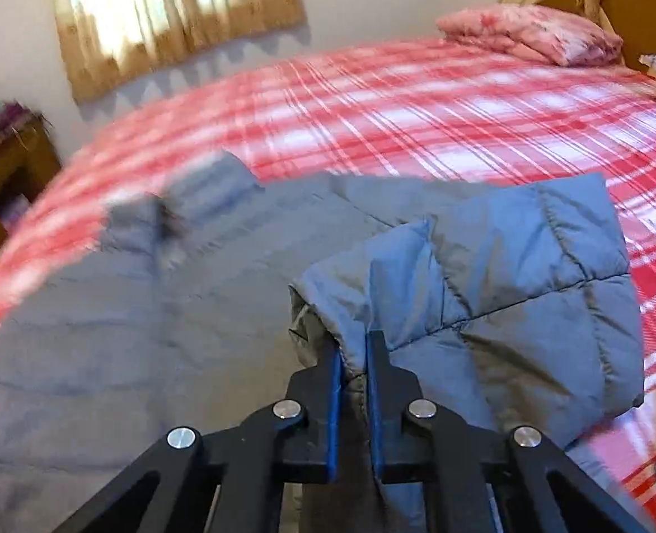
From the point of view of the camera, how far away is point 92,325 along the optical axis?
0.255 m

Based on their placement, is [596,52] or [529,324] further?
[596,52]

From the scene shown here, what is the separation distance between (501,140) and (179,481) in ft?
1.614

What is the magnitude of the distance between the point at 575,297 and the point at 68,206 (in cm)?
79.6

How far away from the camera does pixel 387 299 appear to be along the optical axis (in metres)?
0.139

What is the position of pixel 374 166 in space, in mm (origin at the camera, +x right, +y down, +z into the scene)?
(57, -124, 413)

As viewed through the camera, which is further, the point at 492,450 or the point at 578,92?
the point at 578,92

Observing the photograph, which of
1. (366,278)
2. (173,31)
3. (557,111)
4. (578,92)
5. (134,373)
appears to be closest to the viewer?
(366,278)

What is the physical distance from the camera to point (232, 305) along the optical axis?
9.48 inches

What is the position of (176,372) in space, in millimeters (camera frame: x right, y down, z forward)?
(-105, 73, 214)

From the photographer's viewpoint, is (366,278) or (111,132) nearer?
(366,278)

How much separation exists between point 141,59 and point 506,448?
227.0 centimetres

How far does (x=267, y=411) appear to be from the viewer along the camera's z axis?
79 mm

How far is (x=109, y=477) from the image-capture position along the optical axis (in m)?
0.155

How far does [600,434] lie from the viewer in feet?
0.459

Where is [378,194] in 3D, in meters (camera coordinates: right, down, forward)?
(0.046, -0.066, 0.311)

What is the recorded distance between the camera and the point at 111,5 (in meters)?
1.263

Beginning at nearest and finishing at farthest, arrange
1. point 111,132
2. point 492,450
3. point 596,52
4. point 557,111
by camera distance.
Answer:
point 492,450 → point 557,111 → point 596,52 → point 111,132

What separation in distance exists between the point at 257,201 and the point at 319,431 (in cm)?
30.3

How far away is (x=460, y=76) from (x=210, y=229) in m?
0.647

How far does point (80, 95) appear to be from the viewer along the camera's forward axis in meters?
1.553

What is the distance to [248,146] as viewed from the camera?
53.8cm
